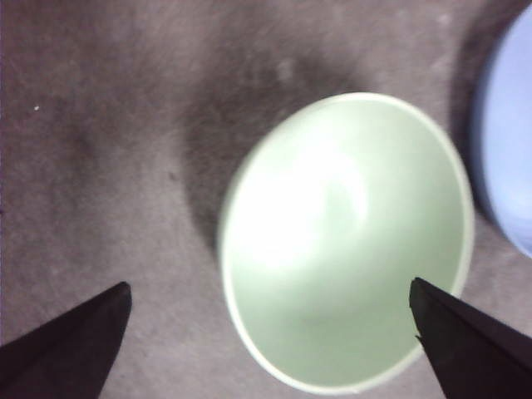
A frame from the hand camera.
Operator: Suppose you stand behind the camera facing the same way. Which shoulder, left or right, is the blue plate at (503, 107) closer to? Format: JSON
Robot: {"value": "right"}
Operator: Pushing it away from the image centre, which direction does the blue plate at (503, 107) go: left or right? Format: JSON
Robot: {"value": "right"}
